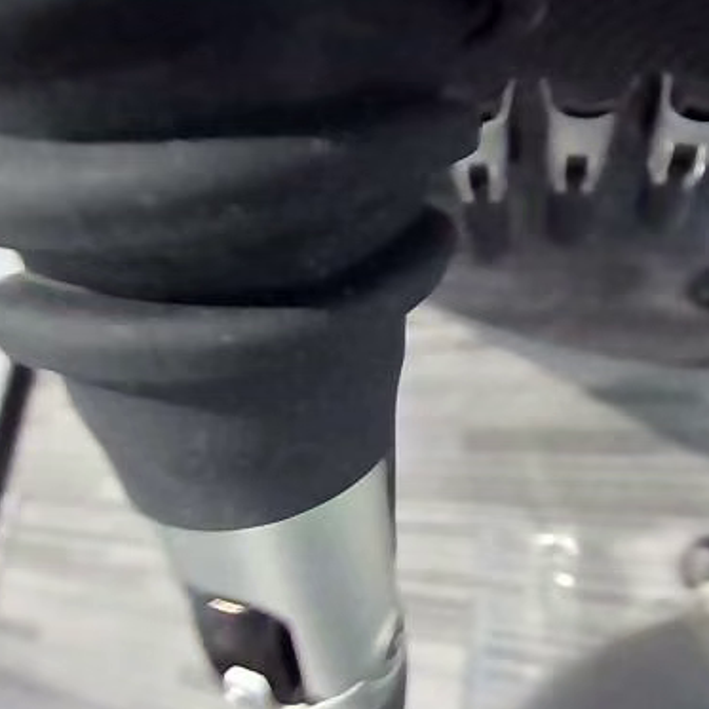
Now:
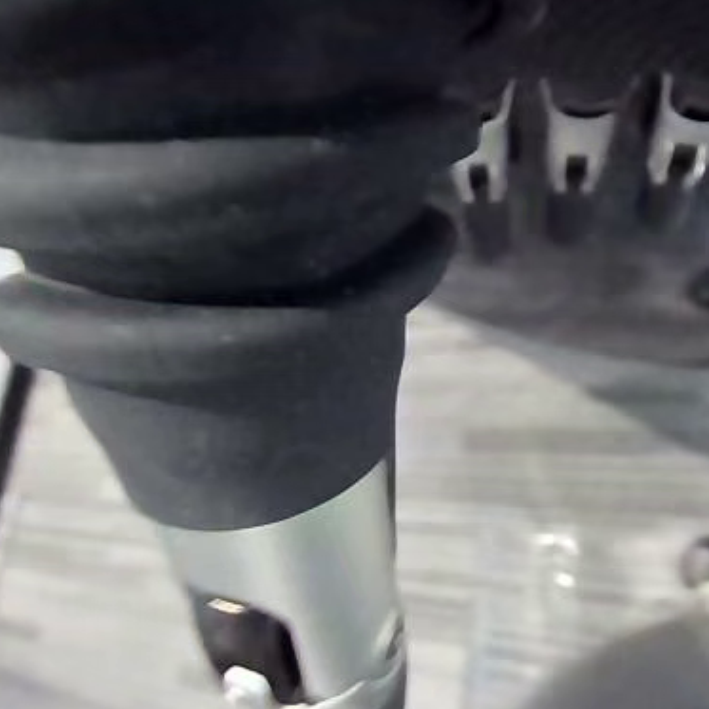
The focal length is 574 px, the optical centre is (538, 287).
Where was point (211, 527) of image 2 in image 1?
on the gripper
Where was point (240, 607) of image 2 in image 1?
on the gripper
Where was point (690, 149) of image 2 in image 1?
on the gripper
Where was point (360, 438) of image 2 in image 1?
on the gripper
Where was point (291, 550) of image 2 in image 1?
on the gripper
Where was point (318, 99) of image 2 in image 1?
on the gripper
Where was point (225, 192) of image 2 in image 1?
on the gripper
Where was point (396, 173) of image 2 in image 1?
on the gripper
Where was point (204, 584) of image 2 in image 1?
on the gripper
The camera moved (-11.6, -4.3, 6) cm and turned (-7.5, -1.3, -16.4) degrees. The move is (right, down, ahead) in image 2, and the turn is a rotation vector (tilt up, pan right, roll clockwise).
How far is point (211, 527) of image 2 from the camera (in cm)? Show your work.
In image 1: it moves with the camera, so can't triangulate
Depth by eye ~ 6.9 cm
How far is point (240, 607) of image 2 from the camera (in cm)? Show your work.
In image 1: it moves with the camera, so can't triangulate
Depth by eye ~ 7.5 cm
